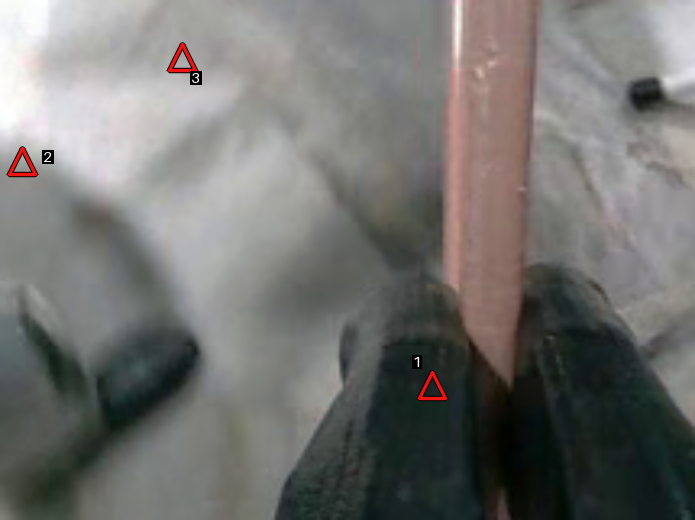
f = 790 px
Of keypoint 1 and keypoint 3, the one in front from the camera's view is keypoint 1.
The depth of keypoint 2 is 0.695 meters.
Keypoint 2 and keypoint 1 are 0.695 meters apart.
